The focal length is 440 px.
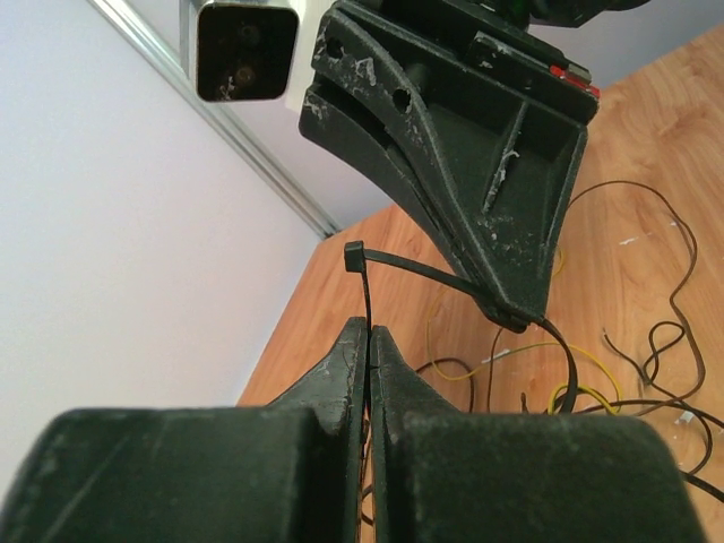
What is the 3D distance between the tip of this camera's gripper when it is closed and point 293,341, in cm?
51.4

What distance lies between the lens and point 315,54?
0.518ft

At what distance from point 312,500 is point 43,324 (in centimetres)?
60.0

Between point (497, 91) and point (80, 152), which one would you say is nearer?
point (497, 91)

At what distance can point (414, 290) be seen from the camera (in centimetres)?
52.4

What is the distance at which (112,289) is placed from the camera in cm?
57.8

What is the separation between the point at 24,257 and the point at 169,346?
0.201 m

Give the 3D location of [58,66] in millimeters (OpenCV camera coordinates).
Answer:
(-441, -297, 619)

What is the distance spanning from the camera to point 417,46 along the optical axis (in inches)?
5.94

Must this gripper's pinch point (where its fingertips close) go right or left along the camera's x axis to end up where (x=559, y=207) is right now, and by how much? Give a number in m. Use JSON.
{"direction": "right", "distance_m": 0.063}

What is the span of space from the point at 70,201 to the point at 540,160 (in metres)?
0.618

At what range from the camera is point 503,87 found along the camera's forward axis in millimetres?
151

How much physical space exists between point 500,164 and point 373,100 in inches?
1.92

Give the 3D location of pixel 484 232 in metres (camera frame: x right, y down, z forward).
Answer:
(0.034, -0.013, 0.131)

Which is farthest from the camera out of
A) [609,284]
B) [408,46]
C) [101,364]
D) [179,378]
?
[179,378]

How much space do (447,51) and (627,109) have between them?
0.430 meters

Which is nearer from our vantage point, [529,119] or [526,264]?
[526,264]

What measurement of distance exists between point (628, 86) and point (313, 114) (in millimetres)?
498

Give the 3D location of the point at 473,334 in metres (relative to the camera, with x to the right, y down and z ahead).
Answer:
(0.096, 0.054, 0.406)

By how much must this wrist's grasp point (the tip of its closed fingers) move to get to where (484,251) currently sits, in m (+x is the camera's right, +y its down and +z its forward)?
(0.034, -0.025, -0.023)

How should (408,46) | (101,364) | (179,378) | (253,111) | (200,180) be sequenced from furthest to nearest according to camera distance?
(253,111)
(200,180)
(179,378)
(101,364)
(408,46)

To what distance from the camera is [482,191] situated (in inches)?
5.52

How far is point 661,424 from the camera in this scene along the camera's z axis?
0.251m

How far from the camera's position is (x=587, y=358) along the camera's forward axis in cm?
31.1

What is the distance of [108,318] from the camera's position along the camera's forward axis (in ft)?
1.846

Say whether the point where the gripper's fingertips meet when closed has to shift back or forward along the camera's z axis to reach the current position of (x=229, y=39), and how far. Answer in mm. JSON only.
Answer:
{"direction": "forward", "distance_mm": 24}
